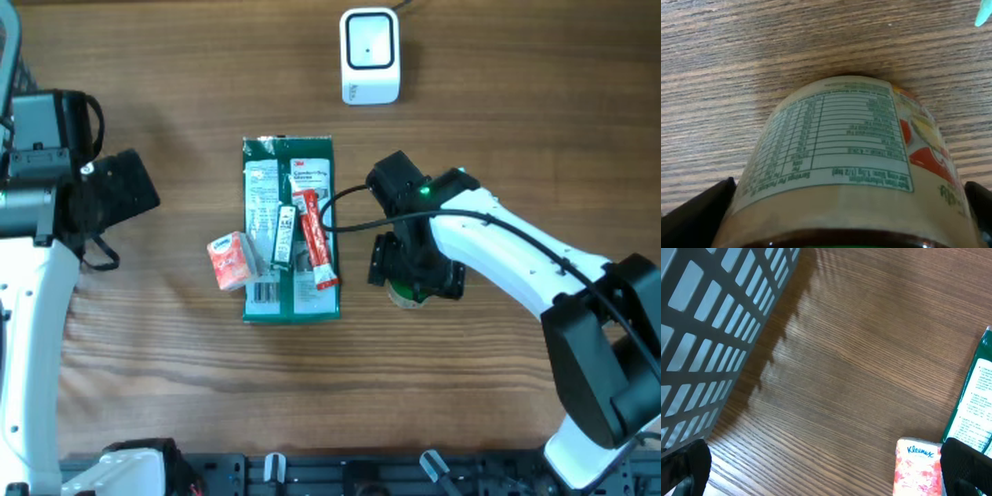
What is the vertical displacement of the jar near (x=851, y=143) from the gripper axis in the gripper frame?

up 0.03 m

